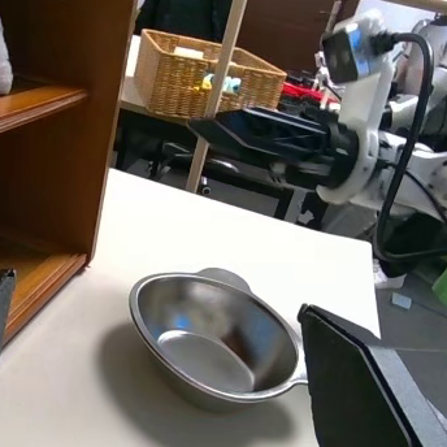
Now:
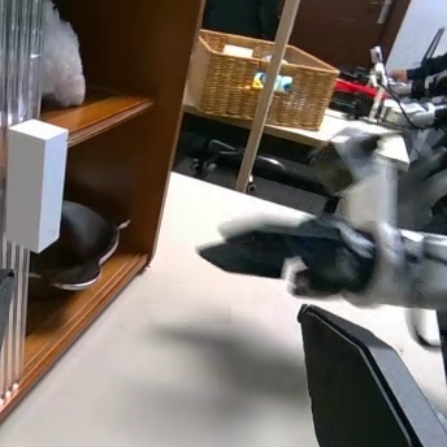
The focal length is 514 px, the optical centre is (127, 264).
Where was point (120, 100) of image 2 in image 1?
[50, 90]
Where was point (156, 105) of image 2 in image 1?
[91, 97]
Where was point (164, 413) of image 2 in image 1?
[99, 420]
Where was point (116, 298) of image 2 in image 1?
[53, 299]
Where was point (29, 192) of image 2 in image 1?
out of view
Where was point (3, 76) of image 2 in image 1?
out of view
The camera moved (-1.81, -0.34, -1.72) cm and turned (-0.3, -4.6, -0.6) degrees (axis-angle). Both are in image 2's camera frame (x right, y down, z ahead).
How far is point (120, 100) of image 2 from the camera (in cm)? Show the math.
In image 1: (50, 90)
Lens distortion: small
Corrected for the turn = (50, 90) rotated by (0.3, 4.6, 0.6) degrees = (94, 88)
Shift in x = 94 - 120 = -26 px
Pixels from centre = 94 - 127 = -33 px
Depth = (focal length · move right - pixels from centre · move ahead) / shift = (514 · (-1.81) - (-33) · (-1.72)) / (-26) = (-930.34 - 56.76) / (-26) = -987.1 / (-26) = 38.0 cm
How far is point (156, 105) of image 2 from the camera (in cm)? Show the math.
In image 1: (91, 97)
Lens distortion: small
Corrected for the turn = (91, 97) rotated by (0.3, 4.6, 0.6) degrees = (134, 94)
Shift in x = 134 - 156 = -22 px
Pixels from centre = 134 - 127 = 7 px
Depth = (focal length · move right - pixels from centre · move ahead) / shift = (514 · (-1.81) - 7 · (-1.72)) / (-22) = (-930.34 - (-12.04)) / (-22) = -918.3 / (-22) = 41.7 cm
